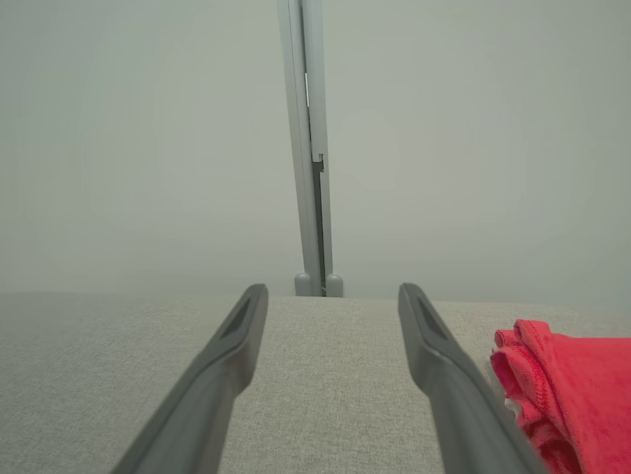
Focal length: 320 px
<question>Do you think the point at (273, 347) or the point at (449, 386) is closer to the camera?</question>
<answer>point at (449, 386)</answer>
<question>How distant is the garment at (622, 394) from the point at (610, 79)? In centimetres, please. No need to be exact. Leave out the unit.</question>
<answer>59</answer>
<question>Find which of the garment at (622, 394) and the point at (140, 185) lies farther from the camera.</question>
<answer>point at (140, 185)</answer>
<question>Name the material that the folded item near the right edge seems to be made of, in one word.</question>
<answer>Fabric</answer>
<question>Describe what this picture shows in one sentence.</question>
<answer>Two grey gripper fingers reach over a light grey textured surface with a folded red cloth at the right and a pale wall with grey posts behind.</answer>
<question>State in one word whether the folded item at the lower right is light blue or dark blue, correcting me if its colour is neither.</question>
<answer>Red</answer>
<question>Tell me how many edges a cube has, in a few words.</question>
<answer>Twelve edges</answer>
